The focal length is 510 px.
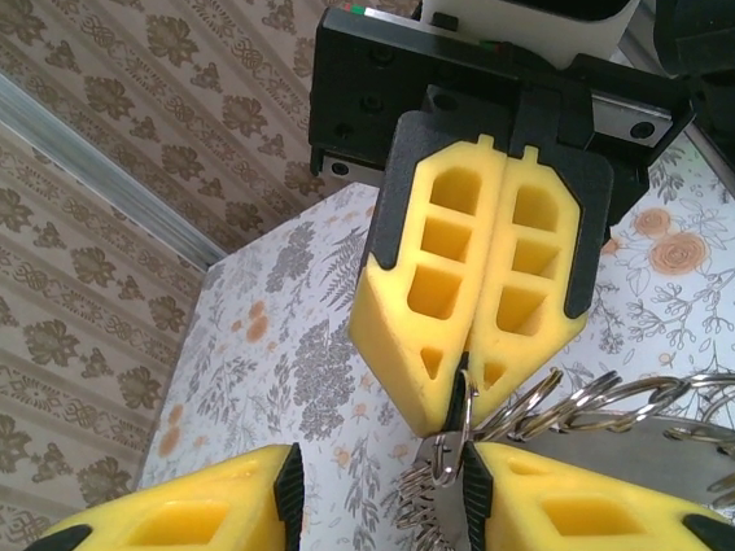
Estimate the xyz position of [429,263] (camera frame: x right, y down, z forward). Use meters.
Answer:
(0.013, -0.002, 0.108)

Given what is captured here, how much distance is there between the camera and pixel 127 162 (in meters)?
0.819

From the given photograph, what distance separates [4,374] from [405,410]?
0.667 metres

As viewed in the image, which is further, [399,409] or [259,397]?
[259,397]

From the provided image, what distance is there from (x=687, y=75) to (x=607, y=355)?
0.216 metres

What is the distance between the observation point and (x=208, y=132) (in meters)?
0.774

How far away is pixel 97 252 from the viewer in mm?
777

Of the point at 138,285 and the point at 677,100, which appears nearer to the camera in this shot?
the point at 677,100

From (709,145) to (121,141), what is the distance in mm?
774

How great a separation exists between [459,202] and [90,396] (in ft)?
2.312

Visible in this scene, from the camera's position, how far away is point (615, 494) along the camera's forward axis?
0.226ft

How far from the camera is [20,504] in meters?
0.561

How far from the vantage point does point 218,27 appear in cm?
65.9

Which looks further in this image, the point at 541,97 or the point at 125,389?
the point at 125,389

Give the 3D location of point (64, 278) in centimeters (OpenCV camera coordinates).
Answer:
(-42.9, 0.4, 71.4)

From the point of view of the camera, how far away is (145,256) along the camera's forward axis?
851 millimetres

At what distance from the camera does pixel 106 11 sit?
0.648 m

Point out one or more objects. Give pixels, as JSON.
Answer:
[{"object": "keys", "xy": [431, 529]}]
